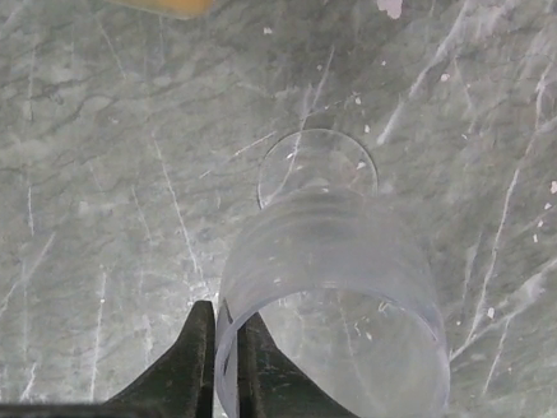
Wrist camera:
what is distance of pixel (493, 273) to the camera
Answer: ~30.9 centimeters.
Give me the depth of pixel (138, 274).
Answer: ~31.1 centimeters.
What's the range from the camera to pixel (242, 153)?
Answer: ~28.8 centimeters.
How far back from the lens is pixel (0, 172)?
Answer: ~29.2 centimeters.
